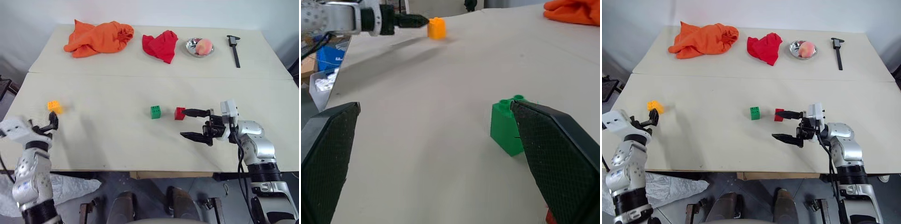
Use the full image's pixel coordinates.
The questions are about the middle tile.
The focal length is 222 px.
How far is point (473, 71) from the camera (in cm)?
35.0
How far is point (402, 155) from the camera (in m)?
0.21
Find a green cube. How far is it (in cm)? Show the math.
Location: (509, 128)
Edge pixels: (505, 152), (510, 98)
Span in the image = √((510 - 505)² + (152 - 98)²) = 54 px
Real span ≈ 5.0 cm
Depth = focal length × real span / span in the image = 222 × 5.0 / 54 = 20.6 cm
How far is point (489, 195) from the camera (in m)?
0.17
